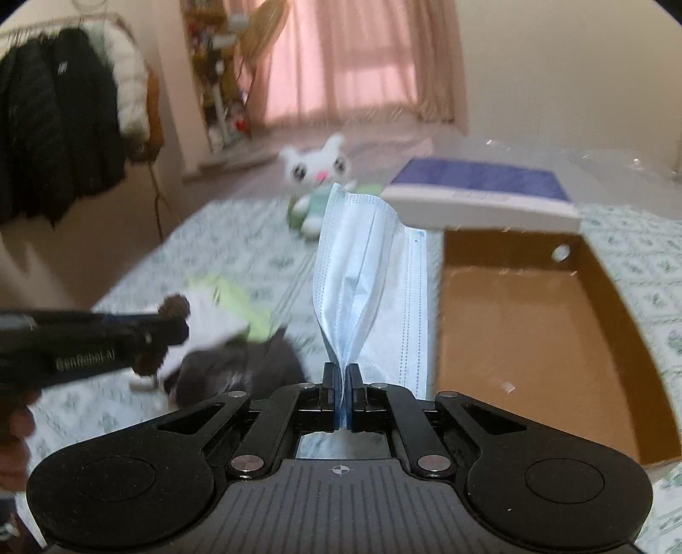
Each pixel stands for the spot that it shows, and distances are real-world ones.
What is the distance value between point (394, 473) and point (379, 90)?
2.151 m

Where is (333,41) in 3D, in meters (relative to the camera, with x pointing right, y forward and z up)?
(-0.046, 1.561, 1.610)

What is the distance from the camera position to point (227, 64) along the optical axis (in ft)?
4.513

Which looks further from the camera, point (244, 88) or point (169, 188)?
point (244, 88)

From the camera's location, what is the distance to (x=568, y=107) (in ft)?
2.966

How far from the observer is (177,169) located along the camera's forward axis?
152.8cm

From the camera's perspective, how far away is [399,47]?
151.1 cm

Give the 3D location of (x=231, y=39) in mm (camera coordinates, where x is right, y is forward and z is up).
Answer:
(-585, 1228, 1368)

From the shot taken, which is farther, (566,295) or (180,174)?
(180,174)

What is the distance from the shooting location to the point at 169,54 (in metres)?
1.175

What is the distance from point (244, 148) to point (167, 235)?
0.669m

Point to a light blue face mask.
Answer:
(362, 264)

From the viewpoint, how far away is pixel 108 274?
1.231 m

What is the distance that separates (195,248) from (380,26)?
6.112 ft

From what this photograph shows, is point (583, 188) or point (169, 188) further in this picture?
point (169, 188)

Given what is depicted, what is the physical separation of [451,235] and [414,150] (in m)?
0.734

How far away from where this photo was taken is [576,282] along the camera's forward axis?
1.184 feet

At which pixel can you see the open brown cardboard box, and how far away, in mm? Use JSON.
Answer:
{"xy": [533, 331], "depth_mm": 314}

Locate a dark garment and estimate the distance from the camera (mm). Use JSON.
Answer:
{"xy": [238, 371], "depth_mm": 235}

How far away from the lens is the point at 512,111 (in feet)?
3.321
